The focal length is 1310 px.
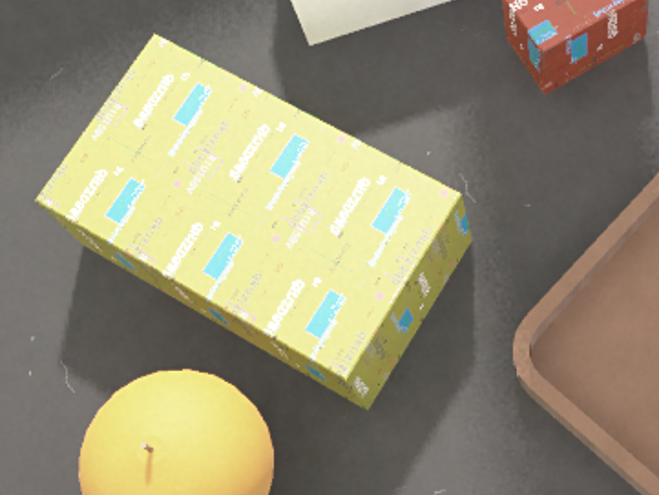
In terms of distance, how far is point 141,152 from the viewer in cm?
61.6

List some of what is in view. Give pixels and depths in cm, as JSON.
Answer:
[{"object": "box", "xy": [261, 218], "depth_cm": 59.4}]

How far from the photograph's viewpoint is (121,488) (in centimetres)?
55.4

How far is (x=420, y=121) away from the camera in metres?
0.666

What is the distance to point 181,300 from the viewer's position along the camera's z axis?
25.49 inches

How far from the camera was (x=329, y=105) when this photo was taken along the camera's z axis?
67.8 centimetres

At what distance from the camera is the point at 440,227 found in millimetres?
578

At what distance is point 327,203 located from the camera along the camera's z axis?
59.1 centimetres
